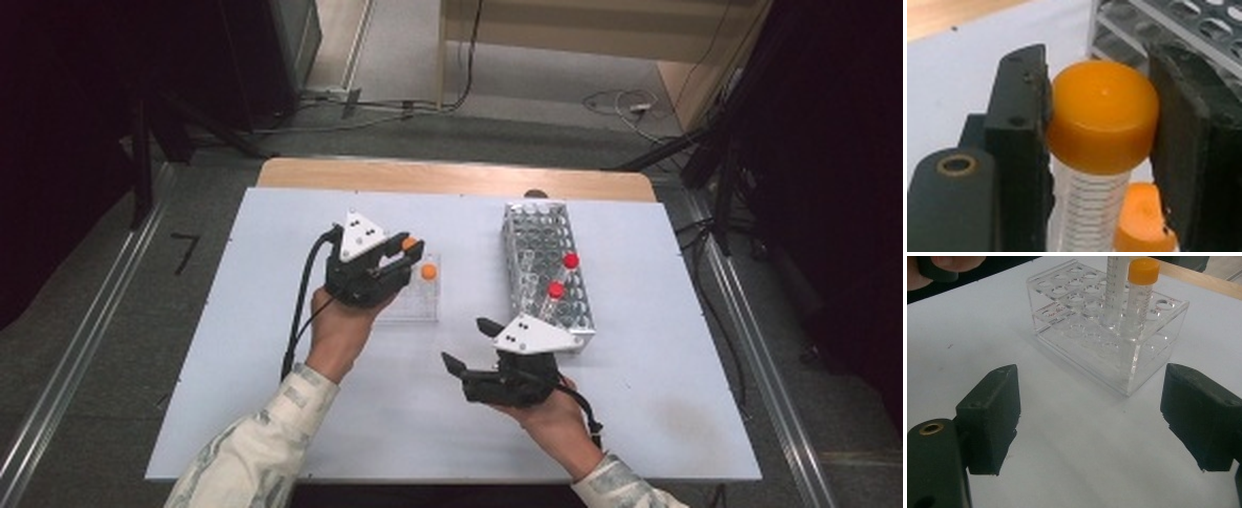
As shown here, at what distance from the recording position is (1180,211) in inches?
3.54

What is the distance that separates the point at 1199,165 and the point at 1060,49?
1.006 feet

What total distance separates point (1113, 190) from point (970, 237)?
4.9cm

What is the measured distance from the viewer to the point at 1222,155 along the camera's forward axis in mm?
80

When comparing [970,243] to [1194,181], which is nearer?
[970,243]

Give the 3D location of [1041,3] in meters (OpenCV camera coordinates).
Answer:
(-0.028, -0.105, 0.420)

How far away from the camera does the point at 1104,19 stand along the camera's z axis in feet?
1.119

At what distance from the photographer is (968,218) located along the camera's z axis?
0.062 m

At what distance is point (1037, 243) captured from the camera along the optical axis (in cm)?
8.5

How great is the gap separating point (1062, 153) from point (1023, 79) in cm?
1.7

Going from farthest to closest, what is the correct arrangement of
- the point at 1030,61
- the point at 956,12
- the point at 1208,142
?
the point at 956,12 → the point at 1030,61 → the point at 1208,142

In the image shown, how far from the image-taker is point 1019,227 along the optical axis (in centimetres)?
8.3

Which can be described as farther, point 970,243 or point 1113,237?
point 1113,237

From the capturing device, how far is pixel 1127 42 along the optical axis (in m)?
0.343

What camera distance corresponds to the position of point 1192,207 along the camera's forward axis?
0.084m

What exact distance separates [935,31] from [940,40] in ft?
0.146

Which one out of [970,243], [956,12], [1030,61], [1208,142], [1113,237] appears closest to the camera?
[970,243]

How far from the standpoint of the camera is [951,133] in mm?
315

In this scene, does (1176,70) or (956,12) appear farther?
(956,12)

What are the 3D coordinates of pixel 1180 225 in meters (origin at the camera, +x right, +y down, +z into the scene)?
(0.018, 0.017, 0.090)

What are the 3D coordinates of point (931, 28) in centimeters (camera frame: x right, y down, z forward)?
(-12.2, -8.2, 41.5)
